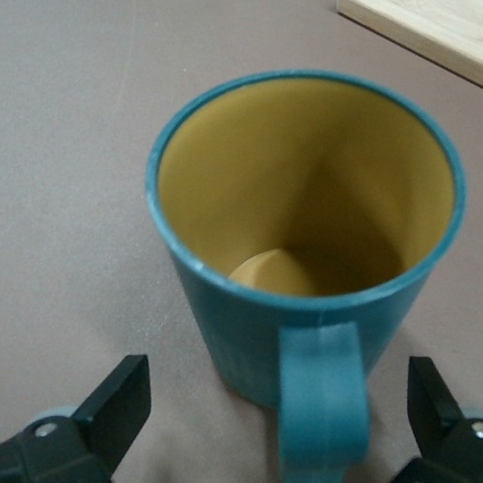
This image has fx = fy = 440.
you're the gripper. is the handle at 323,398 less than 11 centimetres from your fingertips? yes
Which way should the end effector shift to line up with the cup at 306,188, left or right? Going by the photo, right.
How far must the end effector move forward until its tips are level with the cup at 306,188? Roughly 2.0 centimetres ahead of the tips.
